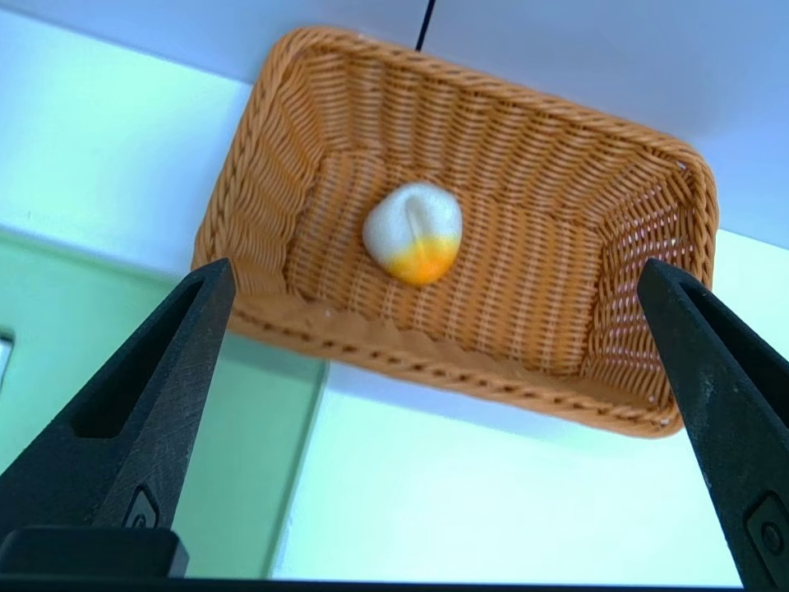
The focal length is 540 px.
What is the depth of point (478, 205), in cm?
40.4
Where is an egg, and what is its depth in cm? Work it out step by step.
Position in the image: (414, 223)
Edges: (382, 267), (453, 196)
Size in the image = sqrt((453 - 382)**2 + (267 - 196)**2) = 100 px
Real size ~ 6.6 cm
Distance from the camera = focal length * real size / size in the image = 540 * 6.6 / 100 = 35.6 cm
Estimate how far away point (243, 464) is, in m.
0.339
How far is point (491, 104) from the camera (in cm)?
34.8
